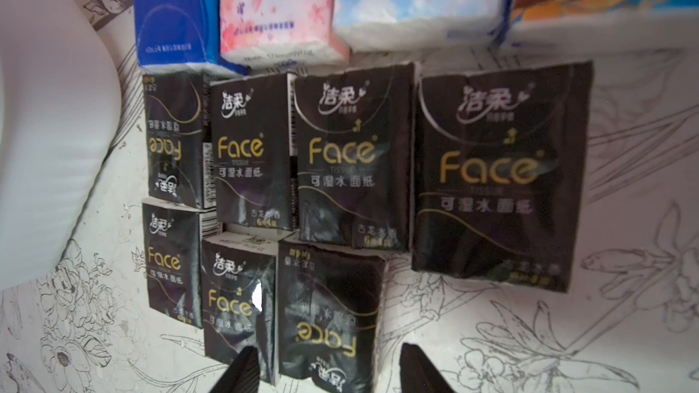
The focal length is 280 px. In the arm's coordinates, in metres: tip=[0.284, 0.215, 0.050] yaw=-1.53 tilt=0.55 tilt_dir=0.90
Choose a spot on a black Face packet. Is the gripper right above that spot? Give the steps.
Black Face packet: pixel (354, 108)
Where the gripper would land: (351, 334)
Offset right in the picture ≈ 0.001 m
Offset up in the picture ≈ 0.081 m
Picture right, in the arm's axes = (cos(yaw), sin(yaw)) = (cos(-1.53), sin(-1.53)) = (0.041, -0.999)
Picture up, in the arm's axes = (-sin(yaw), cos(yaw)) = (0.999, 0.041)
Move = offset right × picture right + offset up × picture up = 0.001 × (0.041, -0.999) + 0.081 × (0.999, 0.041) = (0.081, 0.002) m
New position = tip + move = (0.284, 0.215) + (0.081, 0.002) = (0.365, 0.217) m
Length of the move = √(0.081² + 0.002²) = 0.081 m
Lined up (within 0.02 m)? 0.081 ≥ 0.02, so no
